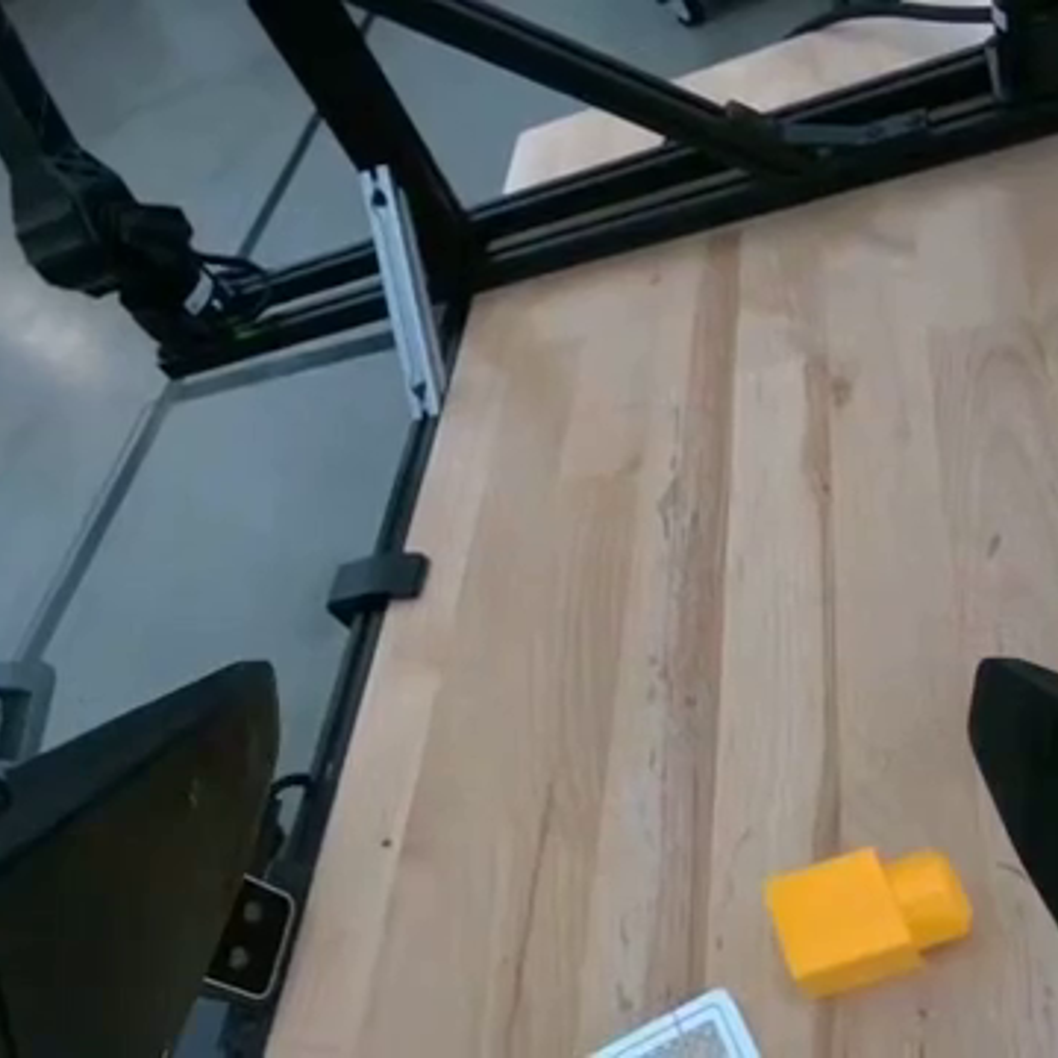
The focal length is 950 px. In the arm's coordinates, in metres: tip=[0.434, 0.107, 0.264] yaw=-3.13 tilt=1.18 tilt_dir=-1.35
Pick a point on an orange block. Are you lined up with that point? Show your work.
Orange block: at (862, 912)
Going straight down, the gripper lands: below the image
Error right in the image: about -0.006 m
Error up in the image: about 0.057 m
Image right, in the arm's axes = (cos(yaw), sin(yaw)) = (cos(-3.13), sin(-3.13)) = (-1.000, -0.012)
Image up, in the arm's axes = (-sin(yaw), cos(yaw)) = (0.012, -1.000)
Move = error right * image right + error up * image up = -0.006 * (-1.000, -0.012) + 0.057 * (0.012, -1.000) = (0.007, -0.057) m
Goal = tip + move = (0.434, 0.107) + (0.007, -0.057) = (0.441, 0.050) m
Distance to move = sqrt(0.007^2 + (-0.057)^2) = 0.057 m
Lined up (within 0.02 m)? 0.057 >= 0.02, so no
